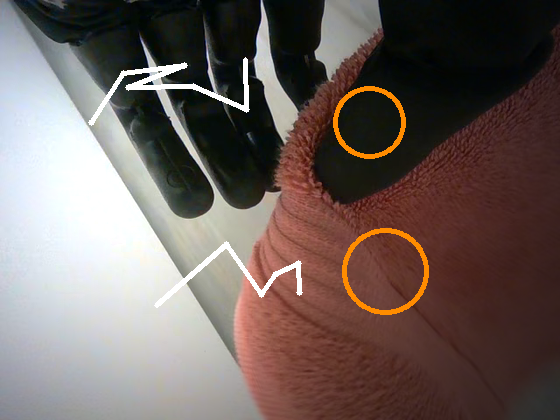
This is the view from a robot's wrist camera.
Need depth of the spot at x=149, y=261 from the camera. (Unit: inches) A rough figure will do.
I'd say 25 inches.

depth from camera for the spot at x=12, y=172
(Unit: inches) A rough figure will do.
Depth: 24 inches.

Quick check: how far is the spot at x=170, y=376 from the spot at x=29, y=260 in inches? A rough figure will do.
About 12 inches apart.

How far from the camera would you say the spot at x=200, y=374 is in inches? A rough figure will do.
Somewhere near 23 inches.

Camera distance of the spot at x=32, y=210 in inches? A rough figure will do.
About 23 inches from the camera.

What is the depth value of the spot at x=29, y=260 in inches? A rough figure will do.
Somewhere near 22 inches.

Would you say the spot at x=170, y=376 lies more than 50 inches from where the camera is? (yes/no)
no

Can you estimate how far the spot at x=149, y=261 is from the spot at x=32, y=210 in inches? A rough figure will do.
Estimated: 8 inches.

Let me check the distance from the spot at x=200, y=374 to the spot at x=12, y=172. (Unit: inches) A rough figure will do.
Just about 19 inches.

